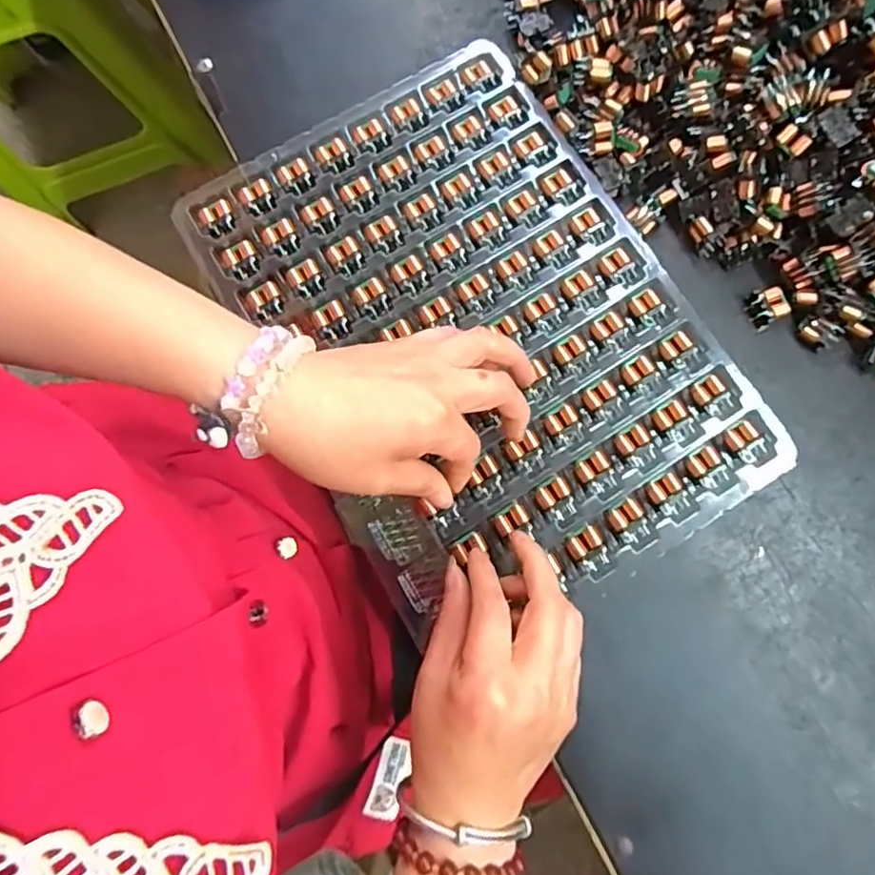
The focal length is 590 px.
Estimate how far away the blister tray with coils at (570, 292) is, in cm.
36.3
